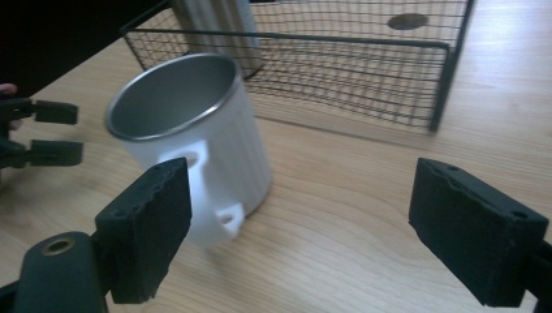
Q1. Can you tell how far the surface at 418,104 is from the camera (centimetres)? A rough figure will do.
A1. Approximately 26 centimetres.

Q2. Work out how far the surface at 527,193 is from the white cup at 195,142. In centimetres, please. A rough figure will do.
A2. ~21 centimetres

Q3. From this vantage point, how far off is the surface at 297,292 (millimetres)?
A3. Around 176 millimetres.

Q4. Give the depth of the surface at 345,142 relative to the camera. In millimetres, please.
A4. 250 millimetres from the camera.

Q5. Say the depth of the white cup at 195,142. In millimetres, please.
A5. The camera is 149 millimetres from the white cup at 195,142.

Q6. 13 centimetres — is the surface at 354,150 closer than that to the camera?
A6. Nope.

